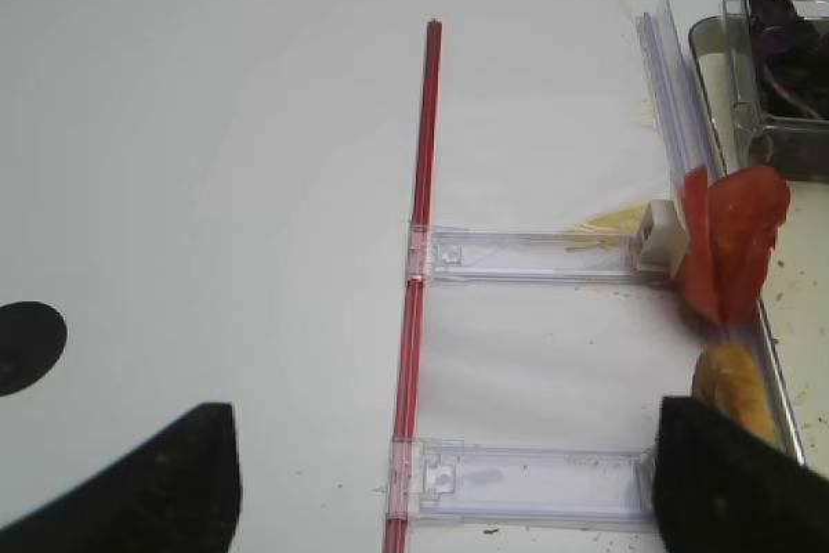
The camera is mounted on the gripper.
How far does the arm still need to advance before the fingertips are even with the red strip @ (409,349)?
8.2 inches
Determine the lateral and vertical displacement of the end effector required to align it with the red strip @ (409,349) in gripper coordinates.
0.6 inches left / 3.3 inches down
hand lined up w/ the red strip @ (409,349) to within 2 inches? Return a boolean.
False
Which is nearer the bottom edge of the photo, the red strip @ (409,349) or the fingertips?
The fingertips
